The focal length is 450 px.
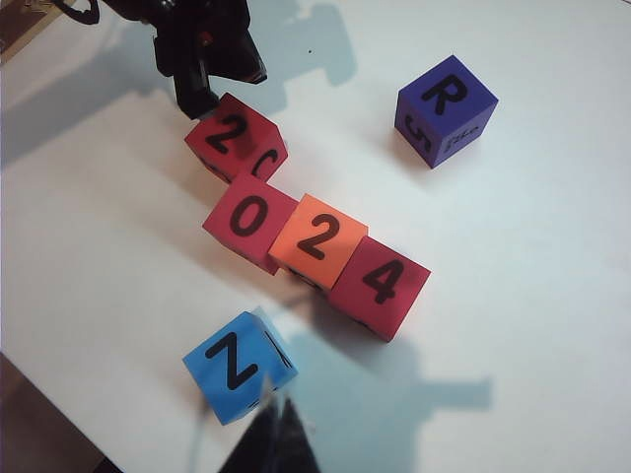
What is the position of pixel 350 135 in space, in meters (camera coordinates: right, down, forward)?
(0.025, -0.084, 0.379)

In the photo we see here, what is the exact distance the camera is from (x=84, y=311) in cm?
35.4

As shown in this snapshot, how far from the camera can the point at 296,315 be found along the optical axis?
34.0 cm

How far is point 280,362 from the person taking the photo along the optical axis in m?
0.284

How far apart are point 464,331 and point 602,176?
165 millimetres

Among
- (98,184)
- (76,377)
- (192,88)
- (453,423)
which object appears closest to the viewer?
(192,88)

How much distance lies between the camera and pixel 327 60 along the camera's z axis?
401 mm

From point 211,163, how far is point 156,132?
97 millimetres

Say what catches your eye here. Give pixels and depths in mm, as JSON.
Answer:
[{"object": "purple cube", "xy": [446, 109], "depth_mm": 322}]

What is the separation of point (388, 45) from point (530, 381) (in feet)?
0.974

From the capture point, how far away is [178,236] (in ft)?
1.201

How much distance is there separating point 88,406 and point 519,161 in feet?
1.248

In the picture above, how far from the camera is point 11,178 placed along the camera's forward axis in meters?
0.394

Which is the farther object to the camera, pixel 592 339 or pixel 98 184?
pixel 98 184

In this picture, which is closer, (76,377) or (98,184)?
(76,377)

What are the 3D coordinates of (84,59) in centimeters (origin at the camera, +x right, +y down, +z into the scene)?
(-22.3, -16.5, 42.4)

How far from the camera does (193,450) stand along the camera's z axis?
319 millimetres

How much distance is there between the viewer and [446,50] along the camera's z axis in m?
0.394
